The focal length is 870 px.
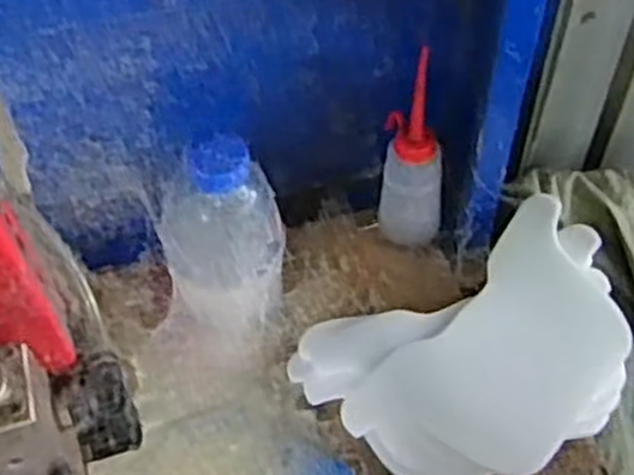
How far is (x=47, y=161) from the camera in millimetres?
684

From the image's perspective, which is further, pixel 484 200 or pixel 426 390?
pixel 484 200

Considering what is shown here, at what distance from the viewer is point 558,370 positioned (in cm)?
63.9

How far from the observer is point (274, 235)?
0.641 m

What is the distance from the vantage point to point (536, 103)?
0.847 metres

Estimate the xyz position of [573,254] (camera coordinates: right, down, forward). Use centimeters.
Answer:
(21.1, 1.4, 70.5)

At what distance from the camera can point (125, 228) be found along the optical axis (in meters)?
0.759

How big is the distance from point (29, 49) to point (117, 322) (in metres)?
0.218

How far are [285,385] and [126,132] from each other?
22.6cm

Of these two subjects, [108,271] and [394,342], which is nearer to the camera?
[394,342]

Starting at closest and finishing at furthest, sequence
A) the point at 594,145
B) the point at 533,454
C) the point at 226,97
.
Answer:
the point at 533,454, the point at 226,97, the point at 594,145

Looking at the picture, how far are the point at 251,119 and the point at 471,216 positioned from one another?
0.192 metres

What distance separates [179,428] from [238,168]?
206 mm

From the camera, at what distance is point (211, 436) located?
0.644m

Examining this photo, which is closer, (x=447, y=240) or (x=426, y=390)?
(x=426, y=390)

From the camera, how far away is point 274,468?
0.624 m

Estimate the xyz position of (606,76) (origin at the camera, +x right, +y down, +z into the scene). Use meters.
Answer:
(0.281, -0.157, 0.839)

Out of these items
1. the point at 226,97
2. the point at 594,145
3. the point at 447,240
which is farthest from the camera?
the point at 594,145

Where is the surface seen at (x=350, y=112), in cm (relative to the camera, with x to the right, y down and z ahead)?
(2.8, -10.4, 73.9)

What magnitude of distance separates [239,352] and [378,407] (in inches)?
5.05

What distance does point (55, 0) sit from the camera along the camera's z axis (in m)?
0.456

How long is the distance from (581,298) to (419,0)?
259 mm

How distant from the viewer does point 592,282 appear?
2.257 ft
